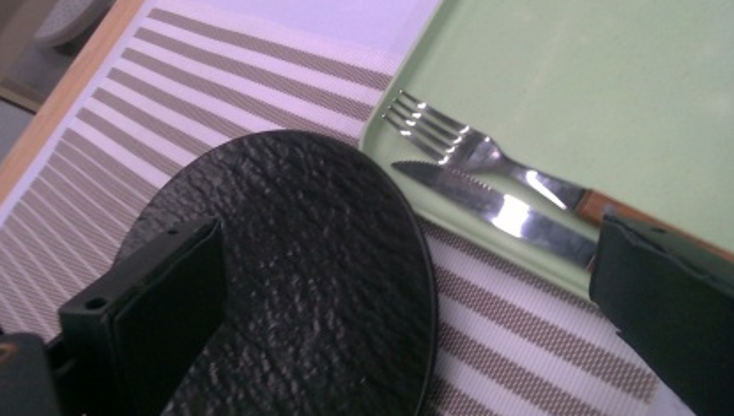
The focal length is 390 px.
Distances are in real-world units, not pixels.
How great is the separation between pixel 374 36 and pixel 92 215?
0.832ft

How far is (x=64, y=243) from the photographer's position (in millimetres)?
301

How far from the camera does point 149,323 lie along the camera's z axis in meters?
0.065

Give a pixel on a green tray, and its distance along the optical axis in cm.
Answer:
(614, 75), 18.7 cm

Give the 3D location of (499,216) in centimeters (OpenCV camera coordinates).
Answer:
(6.4, 0.4, 18.5)

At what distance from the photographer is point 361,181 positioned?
0.199m

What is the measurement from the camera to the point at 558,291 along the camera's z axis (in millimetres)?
169

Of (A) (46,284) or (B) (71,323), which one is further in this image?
(A) (46,284)

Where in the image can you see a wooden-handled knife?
(489, 202)

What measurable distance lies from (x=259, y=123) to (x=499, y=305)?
19.2 centimetres

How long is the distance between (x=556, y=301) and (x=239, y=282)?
6.46 inches

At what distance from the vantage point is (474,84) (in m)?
0.212

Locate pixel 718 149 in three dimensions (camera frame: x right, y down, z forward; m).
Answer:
(0.150, -0.025, 0.162)

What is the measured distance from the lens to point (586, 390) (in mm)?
154

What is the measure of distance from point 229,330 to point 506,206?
161 mm

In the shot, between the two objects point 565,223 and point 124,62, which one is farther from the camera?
point 124,62

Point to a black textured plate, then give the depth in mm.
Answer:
(285, 261), 213 mm

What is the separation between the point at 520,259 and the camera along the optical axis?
17.2cm

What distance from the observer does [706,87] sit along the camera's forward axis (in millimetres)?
171

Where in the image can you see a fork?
(453, 144)
